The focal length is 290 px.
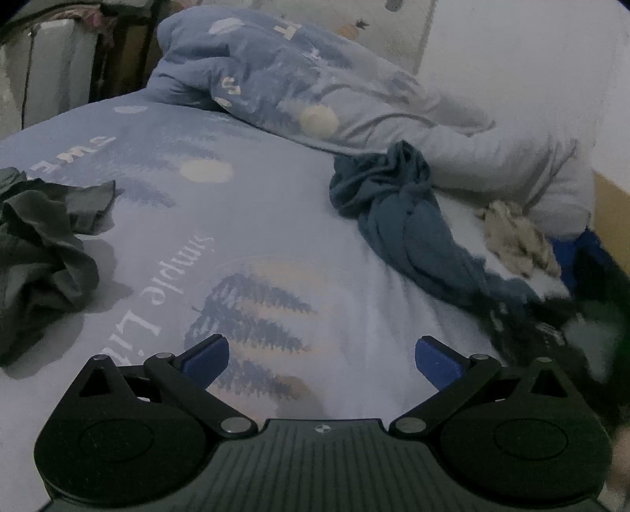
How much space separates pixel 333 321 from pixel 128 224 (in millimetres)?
219

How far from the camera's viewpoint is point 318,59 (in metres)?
0.649

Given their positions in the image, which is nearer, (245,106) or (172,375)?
(172,375)

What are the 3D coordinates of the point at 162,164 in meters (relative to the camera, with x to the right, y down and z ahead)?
(-0.230, -0.148, 0.350)

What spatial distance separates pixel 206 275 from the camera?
226 millimetres

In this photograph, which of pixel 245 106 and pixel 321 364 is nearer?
pixel 321 364

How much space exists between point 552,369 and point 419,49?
1260 millimetres

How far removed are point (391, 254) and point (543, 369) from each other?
0.817 feet

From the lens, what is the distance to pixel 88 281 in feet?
0.524

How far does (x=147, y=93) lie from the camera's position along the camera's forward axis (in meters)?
0.592

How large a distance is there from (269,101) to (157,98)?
332 mm

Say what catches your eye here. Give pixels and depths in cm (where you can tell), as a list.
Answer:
- crumpled dark blue garment [406,221]: 32.4 cm
- rolled blue quilt [284,79]: 54.4 cm
- dark green garment [43,252]
- printed bedsheet [244,252]: 26.6 cm

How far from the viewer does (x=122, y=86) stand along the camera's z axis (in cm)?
79.4

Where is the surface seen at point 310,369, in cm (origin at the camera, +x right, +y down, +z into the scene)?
(-1.0, 6.9, 19.3)

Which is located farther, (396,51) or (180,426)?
(396,51)

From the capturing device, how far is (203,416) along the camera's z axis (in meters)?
0.063

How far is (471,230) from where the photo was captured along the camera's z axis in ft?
1.814

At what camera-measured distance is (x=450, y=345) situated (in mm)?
257
